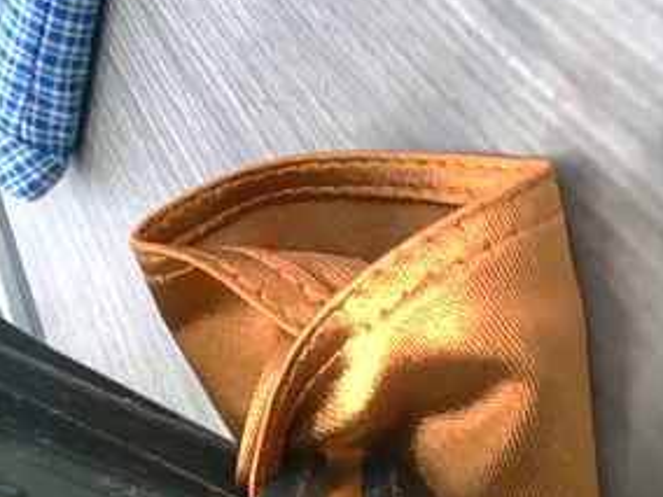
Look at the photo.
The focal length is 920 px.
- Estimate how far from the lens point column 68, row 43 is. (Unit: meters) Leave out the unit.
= 0.298
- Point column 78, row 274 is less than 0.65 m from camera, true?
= yep
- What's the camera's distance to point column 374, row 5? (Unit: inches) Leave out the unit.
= 6.5
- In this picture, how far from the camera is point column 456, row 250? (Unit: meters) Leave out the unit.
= 0.117
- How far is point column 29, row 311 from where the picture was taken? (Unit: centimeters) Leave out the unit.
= 40.3
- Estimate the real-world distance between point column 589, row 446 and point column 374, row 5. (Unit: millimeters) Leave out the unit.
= 88
